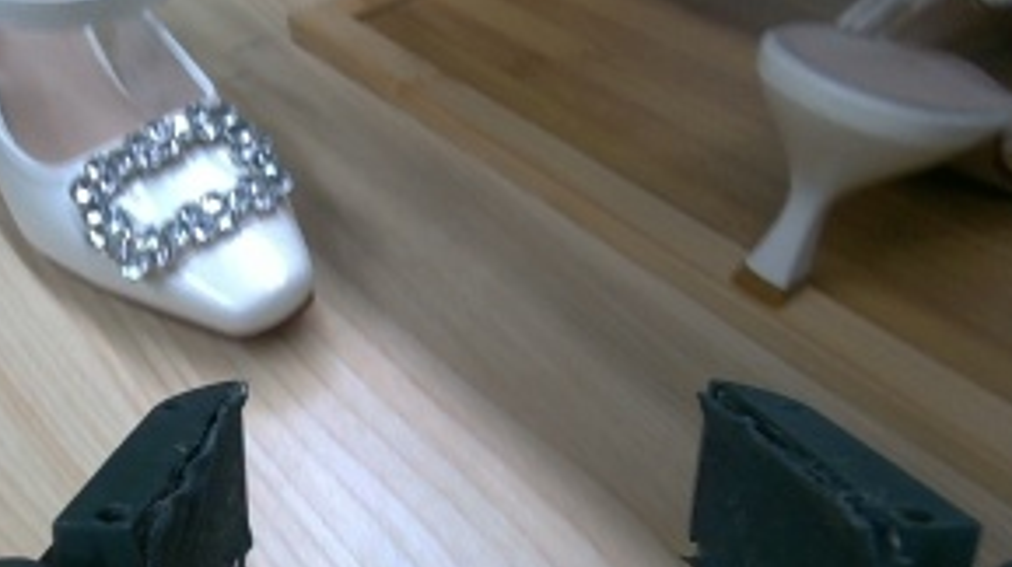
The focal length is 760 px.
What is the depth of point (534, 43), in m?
0.32
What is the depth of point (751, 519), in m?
0.09
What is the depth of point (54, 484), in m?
0.20
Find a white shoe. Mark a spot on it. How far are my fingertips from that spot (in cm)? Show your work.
Where the fingertips would meet: at (465, 428), depth ≈ 11.2 cm
White shoe: at (145, 183), depth ≈ 21.8 cm
Ahead = object depth − fingertip depth = 21.8 − 11.2 = 10.6 cm
Right of the fingertips ≈ -8.3 cm
Down from the fingertips ≈ -6.4 cm
Distance = √(ahead² + right² + down²) = √(10.6² + (-8.3)² + (-6.4)²) = 14.9 cm
